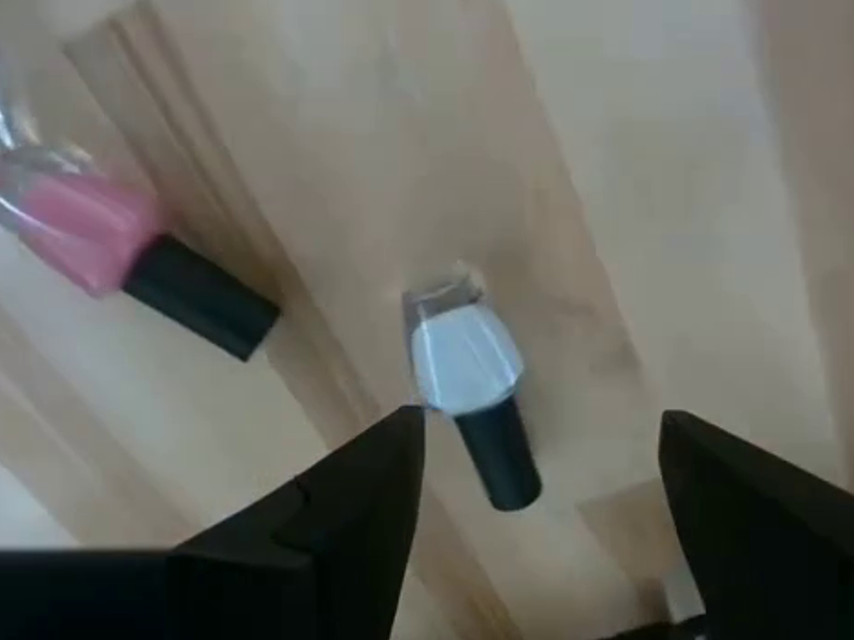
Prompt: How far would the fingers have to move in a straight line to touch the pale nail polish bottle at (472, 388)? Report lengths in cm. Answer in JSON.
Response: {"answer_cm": 2.9}

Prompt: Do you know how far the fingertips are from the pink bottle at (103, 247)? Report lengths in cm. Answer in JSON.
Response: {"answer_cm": 9.8}

